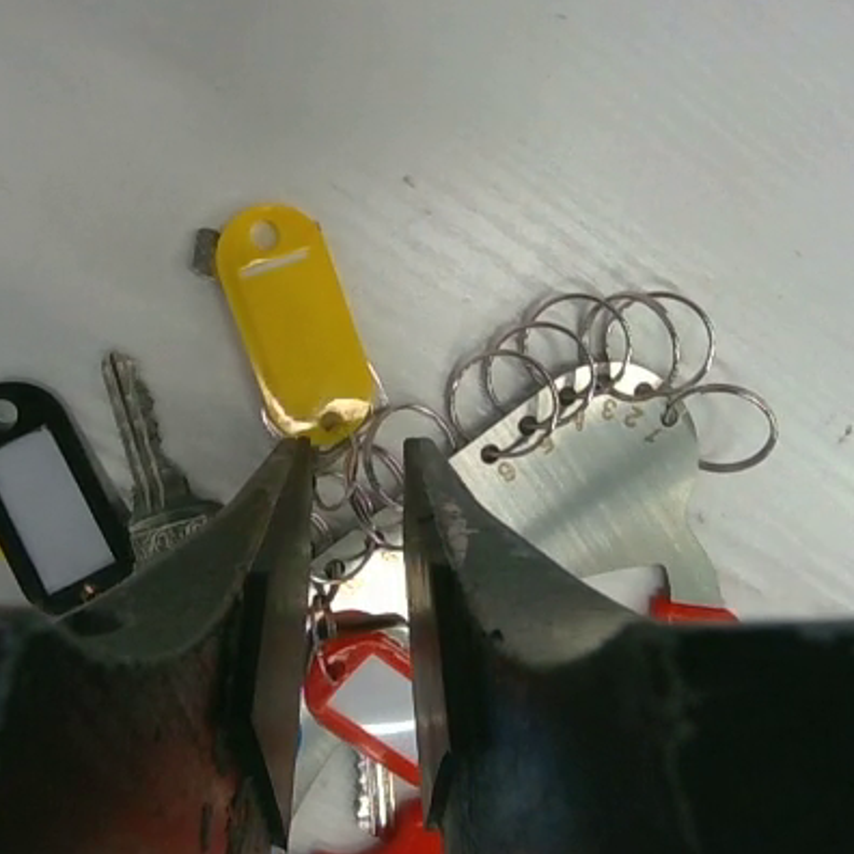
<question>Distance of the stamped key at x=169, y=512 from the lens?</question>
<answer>Approximately 6.6 inches.</answer>
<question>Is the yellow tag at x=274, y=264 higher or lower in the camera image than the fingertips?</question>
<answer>The yellow tag at x=274, y=264 is higher in the camera image.</answer>
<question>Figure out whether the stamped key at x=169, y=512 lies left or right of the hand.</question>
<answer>Left for the stamped key at x=169, y=512.</answer>
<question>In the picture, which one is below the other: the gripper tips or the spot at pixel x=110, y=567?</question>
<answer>The spot at pixel x=110, y=567 appears below the gripper tips in the picture.</answer>
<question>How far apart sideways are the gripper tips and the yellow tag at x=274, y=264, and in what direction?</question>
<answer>Something like 0.6 inches left.</answer>
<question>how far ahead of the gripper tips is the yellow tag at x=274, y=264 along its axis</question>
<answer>Roughly 1.4 inches ahead of the tips.</answer>
